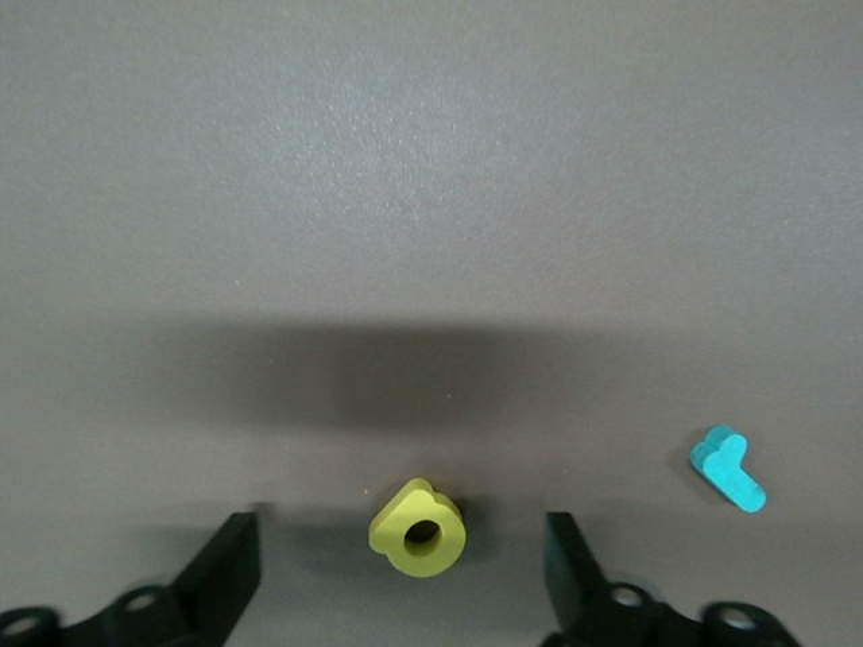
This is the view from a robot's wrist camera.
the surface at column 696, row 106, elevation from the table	0.000 metres.
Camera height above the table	0.150 metres.
